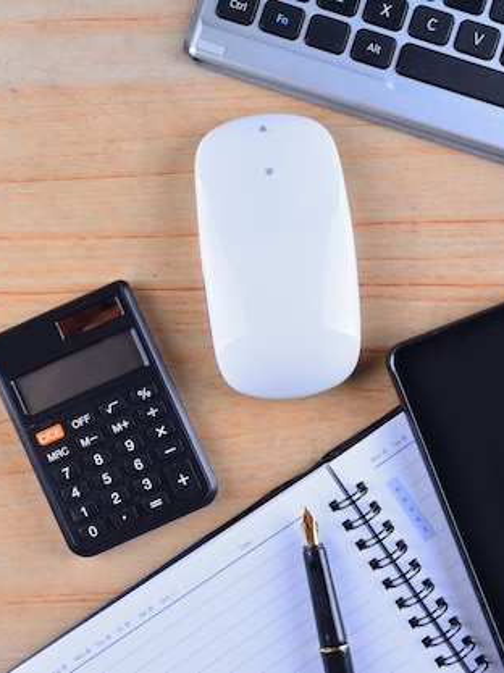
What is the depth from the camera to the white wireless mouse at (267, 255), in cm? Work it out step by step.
Edges: (265, 114), (292, 400)
True size across the view ≈ 14.7 cm
Size in pixels = √((292 − 265)² + (400 − 114)²) = 287 px
Focal length ≈ 1050 px
Depth = focal length × true size / size in pixels = 1050 × 14.7 / 287 = 53.8 cm
